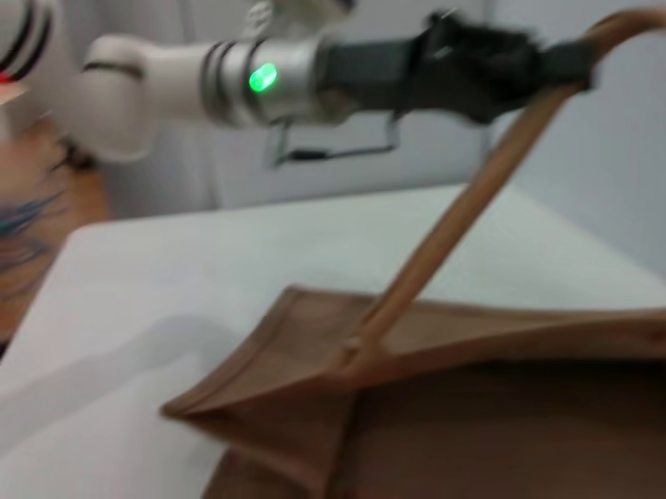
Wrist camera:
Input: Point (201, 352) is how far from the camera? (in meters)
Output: About 0.506m from the camera.
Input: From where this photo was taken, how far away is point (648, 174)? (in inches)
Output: 23.5in.
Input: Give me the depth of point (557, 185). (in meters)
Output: 0.737m, roughly.
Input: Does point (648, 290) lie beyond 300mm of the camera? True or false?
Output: True.
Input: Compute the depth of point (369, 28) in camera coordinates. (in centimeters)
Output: 76.6cm from the camera.
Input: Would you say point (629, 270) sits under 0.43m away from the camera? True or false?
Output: False.
